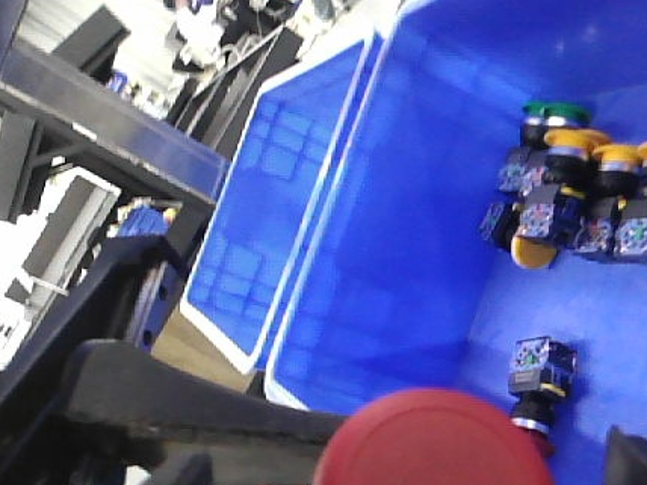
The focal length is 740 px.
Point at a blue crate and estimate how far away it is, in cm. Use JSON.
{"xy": [257, 237], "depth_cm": 99.4}
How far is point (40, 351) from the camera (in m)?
0.18
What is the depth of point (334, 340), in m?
0.59
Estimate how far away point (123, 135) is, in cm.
103.7
